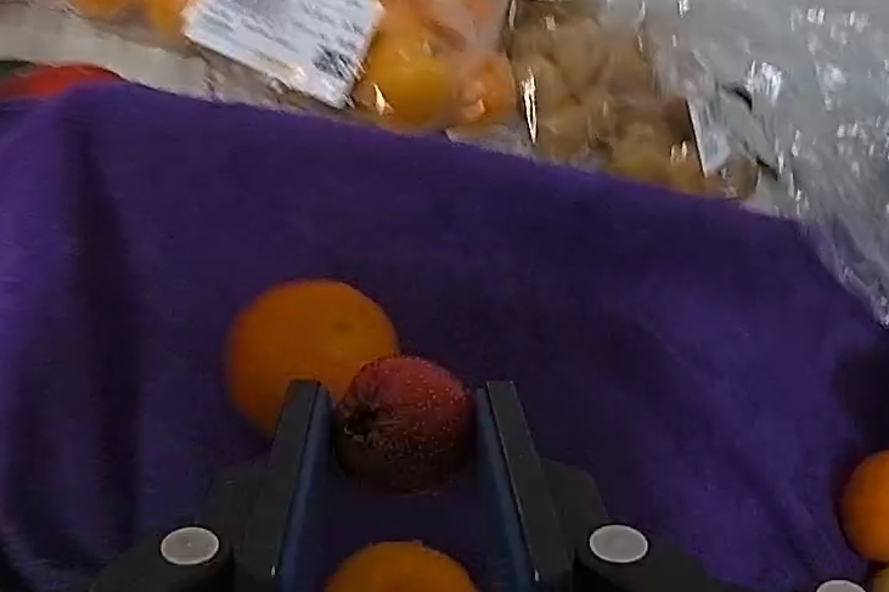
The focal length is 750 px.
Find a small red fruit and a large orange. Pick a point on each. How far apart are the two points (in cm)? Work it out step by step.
Small red fruit: at (400, 435), depth ≈ 11.4 cm
Large orange: at (320, 332), depth ≈ 16.0 cm
Gap in the image plane ≈ 2.0 cm
Depth gap = 16.0 − 11.4 = 4.6 cm
Total distance = √(gap in the image plane² + depth gap²) = √(2.0² + 4.6²) = 5.0 cm
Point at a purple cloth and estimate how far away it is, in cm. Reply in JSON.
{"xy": [685, 354], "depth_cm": 24.1}
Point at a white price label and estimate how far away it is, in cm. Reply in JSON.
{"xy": [265, 13], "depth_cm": 23.7}
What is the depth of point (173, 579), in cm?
7.2
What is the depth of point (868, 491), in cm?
20.8
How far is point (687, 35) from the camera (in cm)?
27.4
